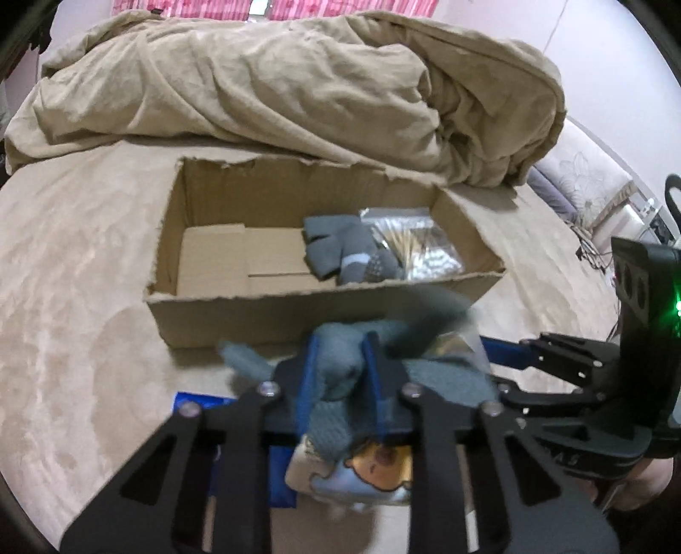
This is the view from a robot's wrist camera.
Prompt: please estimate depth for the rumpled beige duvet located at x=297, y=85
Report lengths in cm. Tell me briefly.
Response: The rumpled beige duvet located at x=297, y=85 sits 27.4 cm from the camera.

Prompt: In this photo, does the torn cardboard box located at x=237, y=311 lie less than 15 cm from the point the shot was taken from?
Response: Yes

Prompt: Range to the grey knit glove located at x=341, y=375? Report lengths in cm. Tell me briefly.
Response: The grey knit glove located at x=341, y=375 lies at roughly 10.5 cm from the camera.

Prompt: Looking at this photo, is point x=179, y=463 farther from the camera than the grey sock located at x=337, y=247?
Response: No

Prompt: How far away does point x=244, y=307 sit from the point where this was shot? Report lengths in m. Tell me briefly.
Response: The distance from the camera to point x=244, y=307 is 0.111 m.

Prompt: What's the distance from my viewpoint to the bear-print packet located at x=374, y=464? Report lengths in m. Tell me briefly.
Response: The distance between the lens and the bear-print packet located at x=374, y=464 is 0.082 m.

